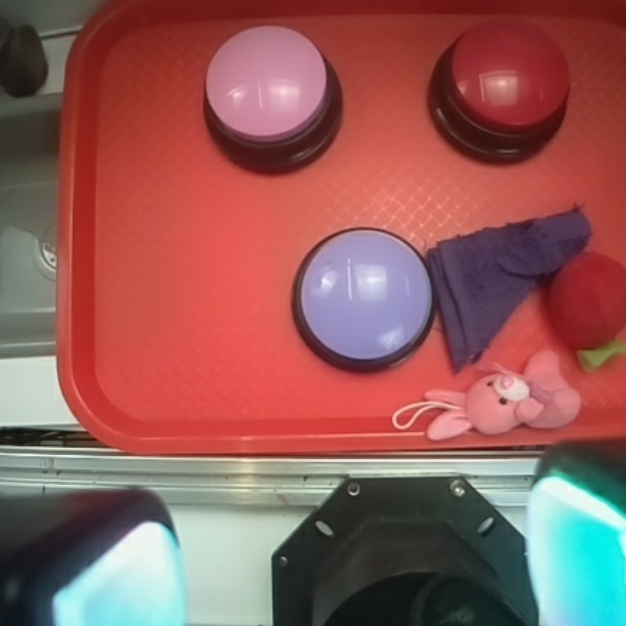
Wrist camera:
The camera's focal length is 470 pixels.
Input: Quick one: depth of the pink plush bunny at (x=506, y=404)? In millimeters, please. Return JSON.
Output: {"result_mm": 260}
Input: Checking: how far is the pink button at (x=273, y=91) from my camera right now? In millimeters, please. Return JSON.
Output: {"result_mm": 262}
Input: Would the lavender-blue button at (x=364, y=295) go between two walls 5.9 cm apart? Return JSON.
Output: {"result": false}
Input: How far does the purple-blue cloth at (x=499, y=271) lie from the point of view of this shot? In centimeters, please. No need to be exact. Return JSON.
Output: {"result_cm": 28}
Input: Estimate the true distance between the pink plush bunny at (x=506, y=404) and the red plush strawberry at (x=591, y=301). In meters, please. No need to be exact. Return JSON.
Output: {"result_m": 0.07}
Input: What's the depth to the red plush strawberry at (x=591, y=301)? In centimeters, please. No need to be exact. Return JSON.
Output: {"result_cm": 26}
